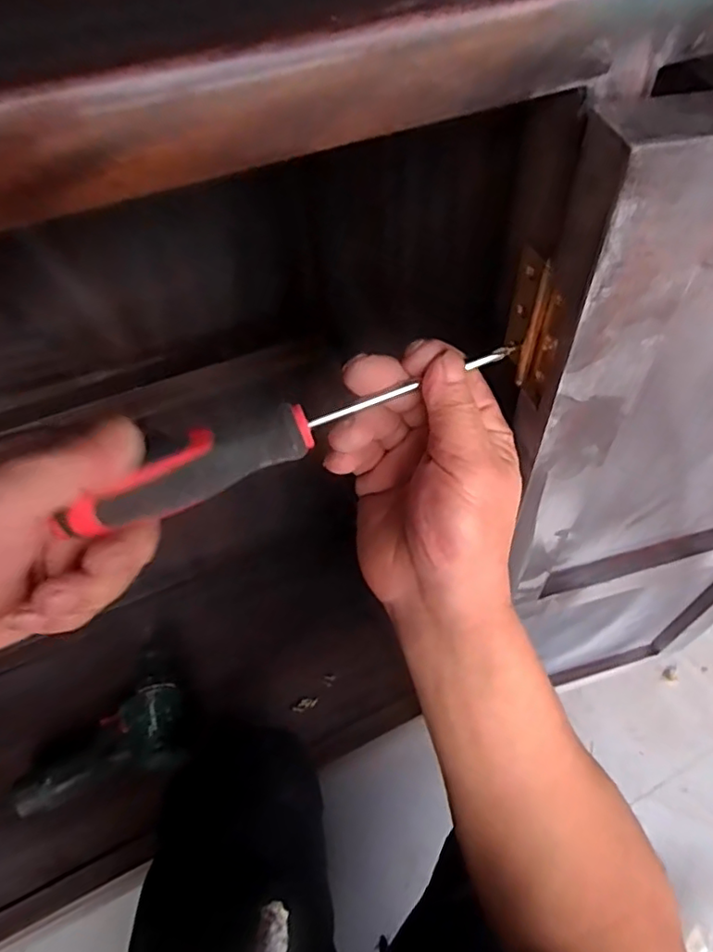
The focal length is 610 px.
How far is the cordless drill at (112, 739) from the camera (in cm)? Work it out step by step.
Endpoints: (21, 818), (172, 668)
True size ≈ 26.5 cm
Size in pixels = √((172 - 21)² + (818 - 668)²) = 213 px
Distance from the camera = focal length × true size / size in pixels = 610 × 26.5 / 213 = 75.9 cm
